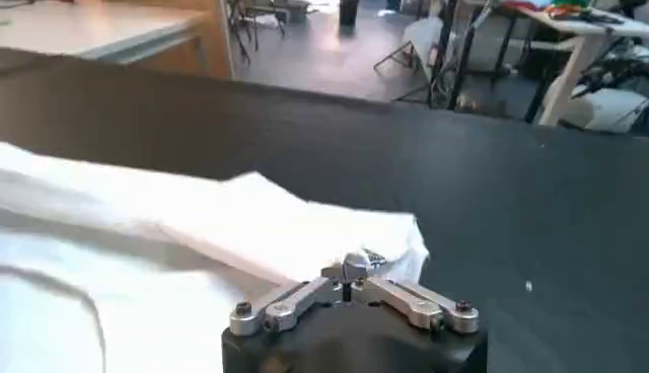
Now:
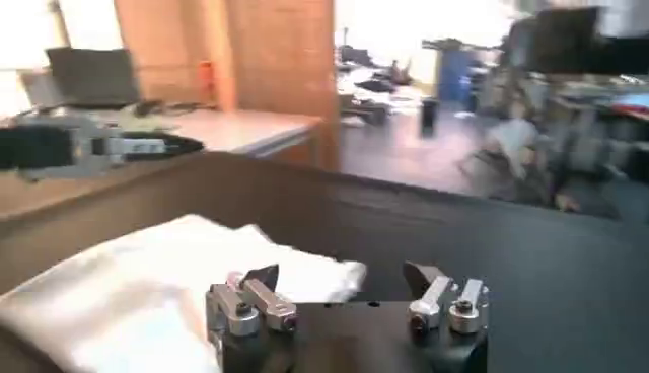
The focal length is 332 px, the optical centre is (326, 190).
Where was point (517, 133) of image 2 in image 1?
[430, 31]
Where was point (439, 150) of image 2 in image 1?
[359, 52]
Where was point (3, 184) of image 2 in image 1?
out of view
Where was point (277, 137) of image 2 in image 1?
[145, 37]
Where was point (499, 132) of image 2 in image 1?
[412, 31]
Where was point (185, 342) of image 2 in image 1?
out of view
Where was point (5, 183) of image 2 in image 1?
out of view
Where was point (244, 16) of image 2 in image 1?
out of view
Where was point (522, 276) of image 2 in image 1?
[356, 169]
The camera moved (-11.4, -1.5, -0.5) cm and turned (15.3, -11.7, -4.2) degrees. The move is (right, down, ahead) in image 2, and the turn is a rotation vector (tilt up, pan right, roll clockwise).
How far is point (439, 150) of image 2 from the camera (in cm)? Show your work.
Match in image 1: (359, 52)
Lens distortion: small
Corrected for the turn = (359, 52) rotated by (-15.3, 11.7, 4.2) degrees = (432, 149)
Shift in x = 432 − 439 = -7 px, too small to triangulate
Depth ≈ 400.8 cm
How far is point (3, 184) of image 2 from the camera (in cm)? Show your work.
Match in image 1: out of view, so can't triangulate
Depth ≈ 66.5 cm
